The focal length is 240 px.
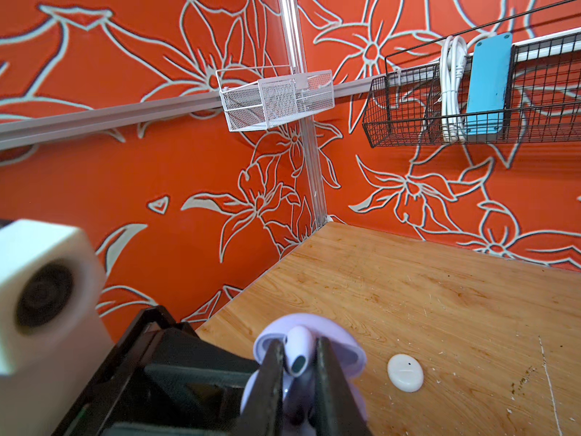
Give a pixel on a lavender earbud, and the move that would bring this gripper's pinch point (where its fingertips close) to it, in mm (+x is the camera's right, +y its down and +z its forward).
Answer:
(299, 345), offset (1, -5, -7)

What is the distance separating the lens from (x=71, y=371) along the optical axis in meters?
0.107

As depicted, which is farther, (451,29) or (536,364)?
(451,29)

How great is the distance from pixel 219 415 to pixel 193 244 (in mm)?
487

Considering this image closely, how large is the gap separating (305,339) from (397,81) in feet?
2.004

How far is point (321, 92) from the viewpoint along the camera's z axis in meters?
0.597

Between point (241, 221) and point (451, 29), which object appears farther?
point (241, 221)

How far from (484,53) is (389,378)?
51.8 cm

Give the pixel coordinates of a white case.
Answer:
(405,372)

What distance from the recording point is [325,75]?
1.945 feet

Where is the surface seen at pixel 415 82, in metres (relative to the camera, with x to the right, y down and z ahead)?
(0.281, -0.285, 0.528)

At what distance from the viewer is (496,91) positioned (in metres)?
0.370

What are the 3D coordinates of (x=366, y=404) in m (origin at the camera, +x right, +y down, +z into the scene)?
(0.110, 0.249, 0.352)

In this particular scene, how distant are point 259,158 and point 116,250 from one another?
0.385 meters

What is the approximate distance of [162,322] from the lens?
0.496 feet

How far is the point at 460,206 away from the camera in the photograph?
585 millimetres

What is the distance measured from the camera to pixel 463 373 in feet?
1.172

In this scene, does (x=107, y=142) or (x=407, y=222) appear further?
(x=407, y=222)

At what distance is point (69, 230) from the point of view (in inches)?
3.22
